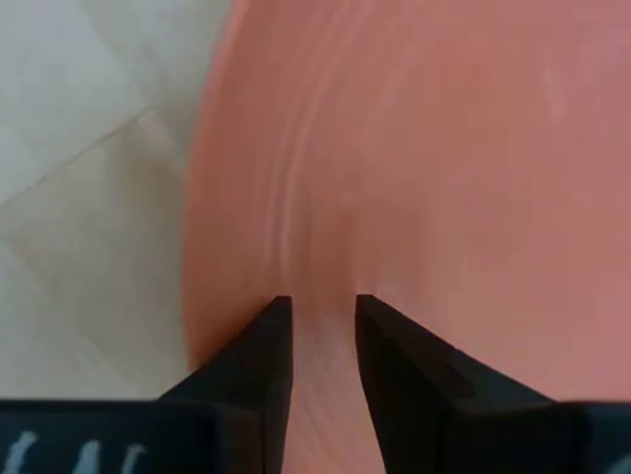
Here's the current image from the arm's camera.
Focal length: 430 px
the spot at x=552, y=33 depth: 0.114 m
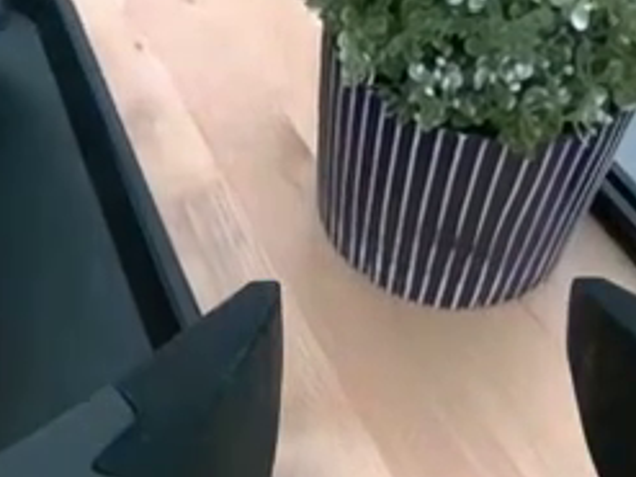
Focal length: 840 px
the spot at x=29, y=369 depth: 0.352 m
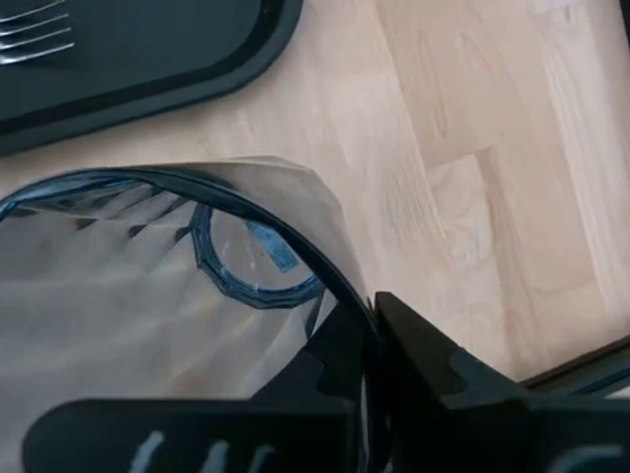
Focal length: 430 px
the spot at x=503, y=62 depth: 0.261 m
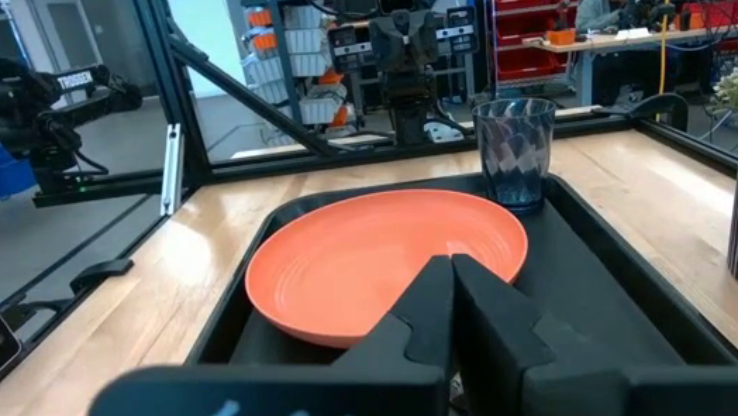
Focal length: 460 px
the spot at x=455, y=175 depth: 0.604 m
